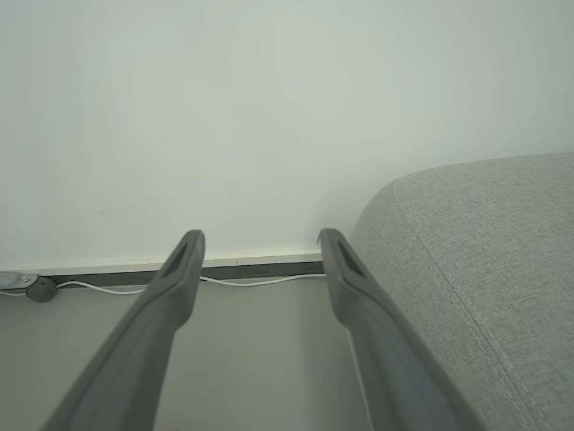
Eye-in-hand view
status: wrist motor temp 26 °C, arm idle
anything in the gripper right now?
No, the gripper is empty.
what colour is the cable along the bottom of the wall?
The cable is white.
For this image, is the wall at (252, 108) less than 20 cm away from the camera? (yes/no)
No
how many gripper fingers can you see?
Two fingers.
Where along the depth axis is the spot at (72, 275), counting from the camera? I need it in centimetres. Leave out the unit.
58.8
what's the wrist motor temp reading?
The wrist motor is at 26 °C.
